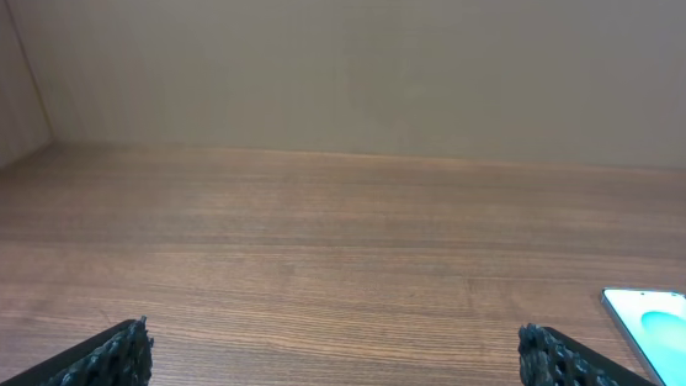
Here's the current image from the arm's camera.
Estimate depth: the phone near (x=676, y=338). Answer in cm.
It's about 30.5cm away.
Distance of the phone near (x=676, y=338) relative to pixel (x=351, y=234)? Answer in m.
Around 0.293m.
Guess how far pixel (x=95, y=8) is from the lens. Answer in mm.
Somewhere near 570mm.
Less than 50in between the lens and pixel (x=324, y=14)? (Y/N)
Y
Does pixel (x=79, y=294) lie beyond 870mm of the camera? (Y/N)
N
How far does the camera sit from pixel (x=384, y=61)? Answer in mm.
Maybe 569mm.
